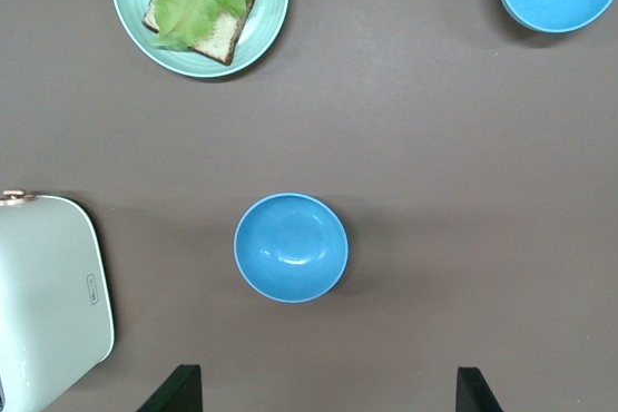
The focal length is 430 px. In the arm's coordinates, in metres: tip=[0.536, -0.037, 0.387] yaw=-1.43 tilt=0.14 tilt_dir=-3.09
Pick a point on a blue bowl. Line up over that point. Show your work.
Blue bowl: pixel (291, 247)
Spot straight below the gripper: (354, 193)
Error right in the picture ≈ -0.083 m
Error up in the picture ≈ -0.069 m
Picture right, in the arm's axes = (cos(yaw), sin(yaw)) = (cos(-1.43), sin(-1.43)) = (0.140, -0.990)
Picture up, in the arm's axes = (-sin(yaw), cos(yaw)) = (0.990, 0.140)
Move = error right · picture right + error up · picture up = -0.083 · (0.140, -0.990) + (-0.069) · (0.990, 0.140) = (-0.080, 0.073) m
Goal = tip + move = (0.536, -0.037) + (-0.080, 0.073) = (0.456, 0.036) m
Distance to move = √((-0.080)² + 0.073²) = 0.108 m
Lined up before the move (within 0.02 m)? 0.108 ≥ 0.02, so no
